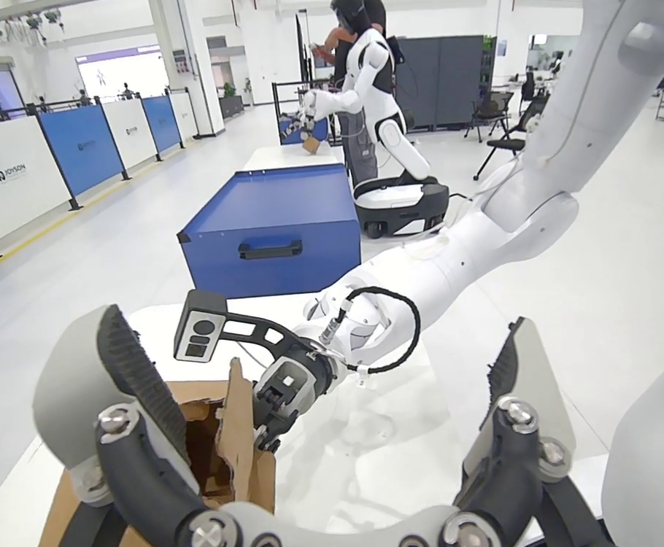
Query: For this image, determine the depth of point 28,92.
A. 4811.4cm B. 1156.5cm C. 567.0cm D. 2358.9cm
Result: C.
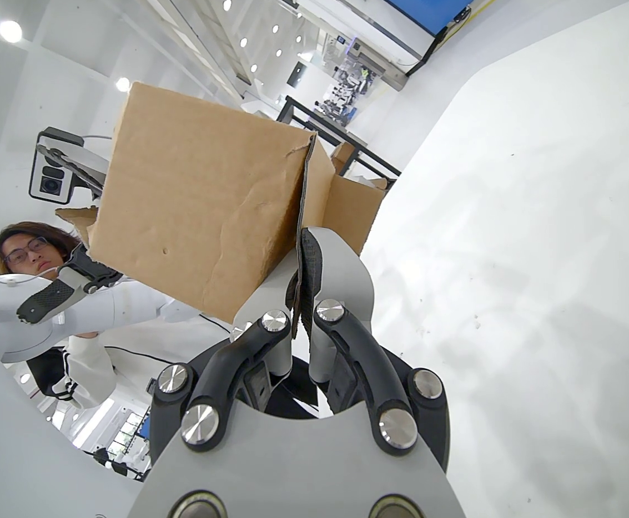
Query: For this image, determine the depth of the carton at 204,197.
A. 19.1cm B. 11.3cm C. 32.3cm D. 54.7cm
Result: B.
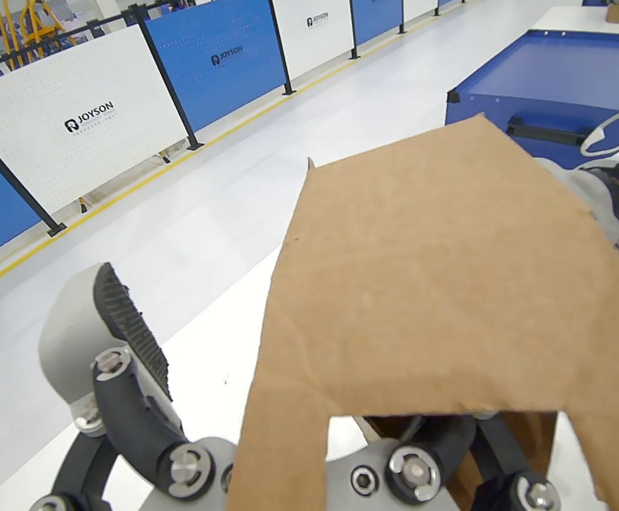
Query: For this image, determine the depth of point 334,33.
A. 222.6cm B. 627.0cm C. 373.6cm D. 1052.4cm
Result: C.
